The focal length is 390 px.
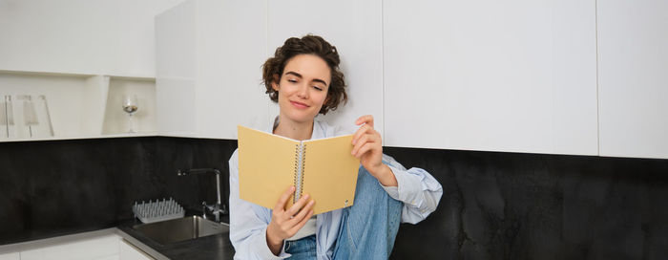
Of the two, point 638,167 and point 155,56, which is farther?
point 155,56

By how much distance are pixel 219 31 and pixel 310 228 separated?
1.04 metres

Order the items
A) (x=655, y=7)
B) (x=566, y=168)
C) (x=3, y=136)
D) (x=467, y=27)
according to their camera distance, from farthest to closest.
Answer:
1. (x=3, y=136)
2. (x=566, y=168)
3. (x=467, y=27)
4. (x=655, y=7)

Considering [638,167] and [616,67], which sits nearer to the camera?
[616,67]

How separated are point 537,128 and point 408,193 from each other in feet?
1.21

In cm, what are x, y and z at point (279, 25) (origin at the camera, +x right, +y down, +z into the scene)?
(-20, -39, 144)

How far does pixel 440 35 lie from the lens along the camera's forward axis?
99 centimetres

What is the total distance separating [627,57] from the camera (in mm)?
706

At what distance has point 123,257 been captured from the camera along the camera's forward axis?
83.2 inches

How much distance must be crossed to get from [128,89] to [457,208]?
213cm

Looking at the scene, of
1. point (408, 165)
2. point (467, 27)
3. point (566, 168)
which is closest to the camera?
point (467, 27)

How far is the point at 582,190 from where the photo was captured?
3.62 ft

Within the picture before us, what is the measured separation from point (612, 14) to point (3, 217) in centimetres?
278

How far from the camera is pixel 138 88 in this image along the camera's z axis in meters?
2.52

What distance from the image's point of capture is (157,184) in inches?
106

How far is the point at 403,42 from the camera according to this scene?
42.1 inches

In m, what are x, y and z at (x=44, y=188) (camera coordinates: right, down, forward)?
(-1.67, 0.34, 2.24)

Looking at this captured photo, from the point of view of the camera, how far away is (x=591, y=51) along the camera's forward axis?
0.75m

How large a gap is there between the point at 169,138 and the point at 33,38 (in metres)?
0.94

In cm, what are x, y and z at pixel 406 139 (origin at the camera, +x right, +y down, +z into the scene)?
(20, 3, 108)

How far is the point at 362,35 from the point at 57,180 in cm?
211

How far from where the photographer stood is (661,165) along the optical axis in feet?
3.17

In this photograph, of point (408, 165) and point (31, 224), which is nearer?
point (408, 165)
